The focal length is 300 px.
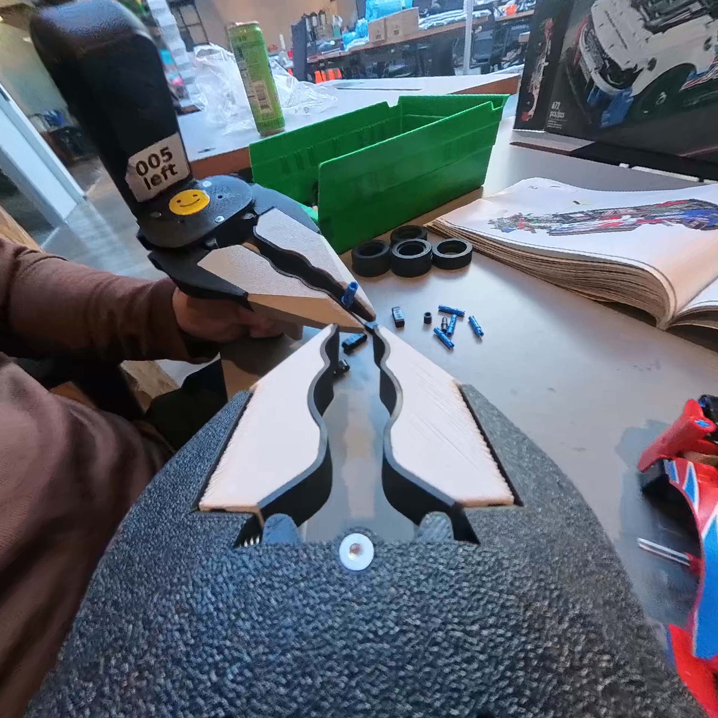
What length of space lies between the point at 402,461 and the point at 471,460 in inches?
0.65

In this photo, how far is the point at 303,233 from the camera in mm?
183

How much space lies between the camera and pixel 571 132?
0.53 metres

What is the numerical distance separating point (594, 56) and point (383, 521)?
720 millimetres

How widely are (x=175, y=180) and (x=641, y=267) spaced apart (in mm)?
325

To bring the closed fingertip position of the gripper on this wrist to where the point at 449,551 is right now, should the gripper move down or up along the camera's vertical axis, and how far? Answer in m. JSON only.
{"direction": "down", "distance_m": 0.047}

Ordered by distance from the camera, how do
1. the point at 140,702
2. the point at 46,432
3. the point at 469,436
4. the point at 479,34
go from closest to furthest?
the point at 140,702 < the point at 469,436 < the point at 46,432 < the point at 479,34

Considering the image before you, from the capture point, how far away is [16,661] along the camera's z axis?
5.52 inches

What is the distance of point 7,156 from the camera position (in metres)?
2.93

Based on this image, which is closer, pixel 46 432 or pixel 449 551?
pixel 449 551

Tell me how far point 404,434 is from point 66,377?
44.7 cm

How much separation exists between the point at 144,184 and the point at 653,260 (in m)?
0.35

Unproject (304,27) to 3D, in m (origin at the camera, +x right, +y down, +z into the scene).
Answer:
(-0.422, -2.592, 2.352)

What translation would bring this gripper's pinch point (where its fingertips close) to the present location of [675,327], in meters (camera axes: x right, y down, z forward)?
(0.233, -0.009, 0.069)

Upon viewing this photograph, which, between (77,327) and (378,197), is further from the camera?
(378,197)

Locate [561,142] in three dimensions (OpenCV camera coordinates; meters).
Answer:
(0.356, -0.380, 0.528)

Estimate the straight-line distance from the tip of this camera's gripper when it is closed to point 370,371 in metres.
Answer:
0.09

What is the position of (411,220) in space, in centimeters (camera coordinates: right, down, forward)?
(7.2, -18.9, 41.1)

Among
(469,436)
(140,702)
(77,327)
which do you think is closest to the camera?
(140,702)

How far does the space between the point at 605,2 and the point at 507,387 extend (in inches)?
24.51

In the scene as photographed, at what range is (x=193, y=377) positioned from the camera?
1.338 feet

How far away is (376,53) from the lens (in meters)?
2.83

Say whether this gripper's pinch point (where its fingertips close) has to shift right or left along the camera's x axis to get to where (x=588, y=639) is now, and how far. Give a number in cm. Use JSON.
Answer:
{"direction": "right", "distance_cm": 3.3}

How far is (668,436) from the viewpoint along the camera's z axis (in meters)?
0.14

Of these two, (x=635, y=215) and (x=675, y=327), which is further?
(x=635, y=215)

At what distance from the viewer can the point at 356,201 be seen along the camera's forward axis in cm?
34.2

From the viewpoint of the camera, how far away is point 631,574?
0.441 ft
